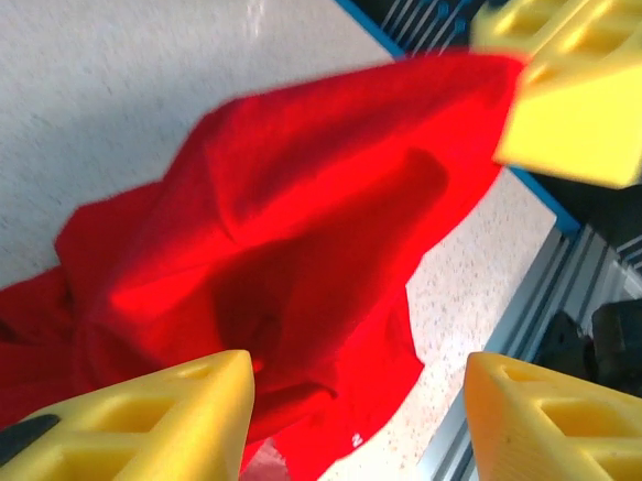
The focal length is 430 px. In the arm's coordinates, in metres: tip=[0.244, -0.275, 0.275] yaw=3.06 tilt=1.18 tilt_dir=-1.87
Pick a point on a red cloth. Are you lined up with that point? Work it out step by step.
Red cloth: at (309, 151)
Spot straight below the gripper: (262, 432)
Offset right in the image ≈ -0.021 m (measured in the arm's xy plane; from this camera angle, the point appears right of the landing spot)
Offset up in the image ≈ 0.045 m
Image right, in the arm's axes = (cos(yaw), sin(yaw)) = (cos(3.06), sin(3.06)) = (-0.997, 0.082)
Image up, in the arm's axes = (-sin(yaw), cos(yaw)) = (-0.082, -0.997)
Move = offset right · image right + offset up · image up = -0.021 · (-0.997, 0.082) + 0.045 · (-0.082, -0.997) = (0.017, -0.047) m
New position = tip + move = (0.244, -0.275) + (0.017, -0.047) = (0.261, -0.322) m
Length of the move = √(0.017² + (-0.047)²) = 0.050 m
Lined up (within 0.02 m)? 0.050 ≥ 0.02, so no
